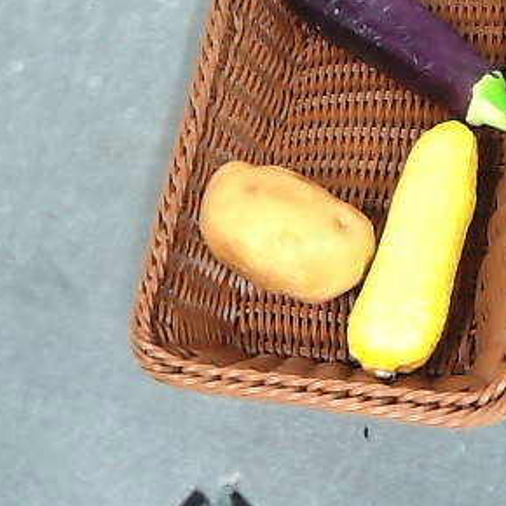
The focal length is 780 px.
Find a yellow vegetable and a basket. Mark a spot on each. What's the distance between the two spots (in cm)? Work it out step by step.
Yellow vegetable: at (395, 327), depth ≈ 35.7 cm
Basket: at (278, 96), depth ≈ 45.8 cm
Difference across the image ≈ 14.5 cm
Depth difference = 45.8 − 35.7 = 10.1 cm
Total distance = √(difference across the image² + depth difference²) = √(14.5² + 10.1²) = 17.7 cm
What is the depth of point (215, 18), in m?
0.43
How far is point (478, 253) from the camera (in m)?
0.40
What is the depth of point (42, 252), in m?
0.50
